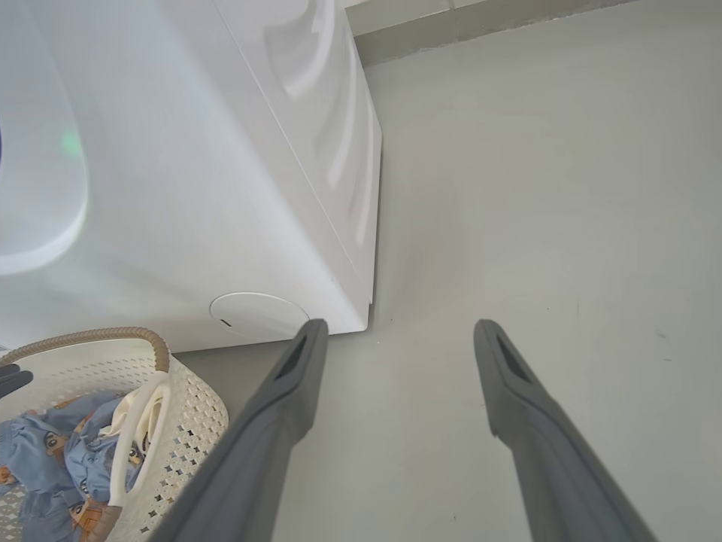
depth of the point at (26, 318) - 442 mm.
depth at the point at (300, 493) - 363 mm.
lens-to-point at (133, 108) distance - 217 mm.
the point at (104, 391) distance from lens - 477 mm.
